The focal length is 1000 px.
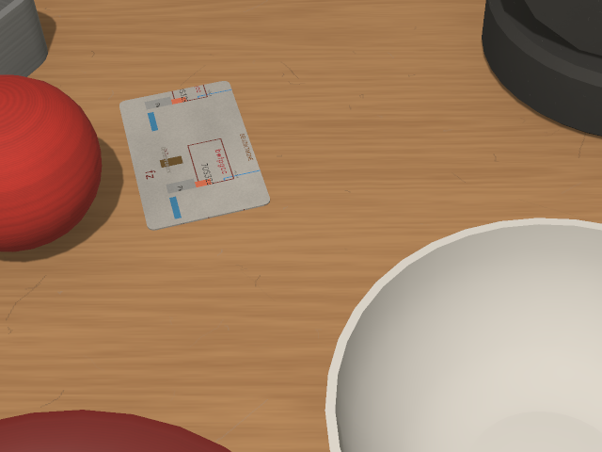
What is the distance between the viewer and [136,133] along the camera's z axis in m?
0.467

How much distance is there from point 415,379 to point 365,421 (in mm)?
31

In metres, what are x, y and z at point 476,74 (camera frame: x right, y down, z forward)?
(0.086, -0.074, 0.487)

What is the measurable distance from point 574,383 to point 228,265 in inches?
5.70

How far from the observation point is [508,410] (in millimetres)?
357

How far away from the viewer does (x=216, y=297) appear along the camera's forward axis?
40.2 centimetres

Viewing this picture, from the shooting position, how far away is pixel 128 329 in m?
0.393

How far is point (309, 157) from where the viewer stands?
0.453 m

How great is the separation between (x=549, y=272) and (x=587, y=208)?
0.262 ft

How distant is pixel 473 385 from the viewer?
36.0cm

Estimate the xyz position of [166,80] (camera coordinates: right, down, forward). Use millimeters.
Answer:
(-66, -71, 493)

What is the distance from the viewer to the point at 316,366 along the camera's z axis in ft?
1.241

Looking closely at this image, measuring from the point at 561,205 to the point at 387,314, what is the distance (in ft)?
0.416

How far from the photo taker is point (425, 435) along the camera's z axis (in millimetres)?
347
